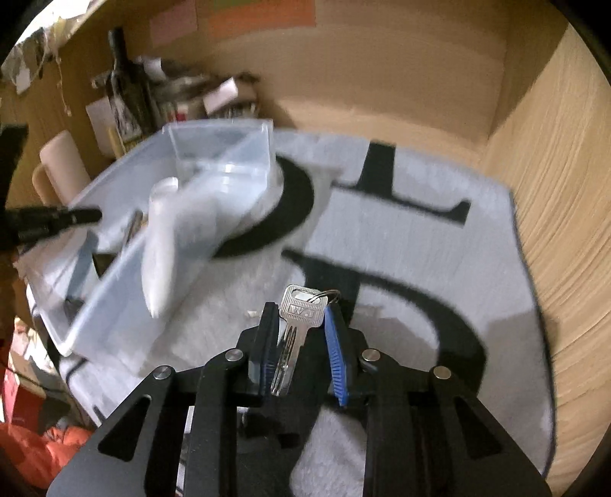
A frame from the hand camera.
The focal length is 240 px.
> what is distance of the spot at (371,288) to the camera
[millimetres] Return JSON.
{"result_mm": 174}
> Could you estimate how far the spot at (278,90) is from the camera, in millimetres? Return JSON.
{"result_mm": 357}
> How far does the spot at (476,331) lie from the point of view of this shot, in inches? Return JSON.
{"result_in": 5.4}
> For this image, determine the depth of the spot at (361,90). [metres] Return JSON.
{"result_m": 0.313}
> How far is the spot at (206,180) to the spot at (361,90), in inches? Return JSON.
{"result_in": 12.5}
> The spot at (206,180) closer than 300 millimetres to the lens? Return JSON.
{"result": true}
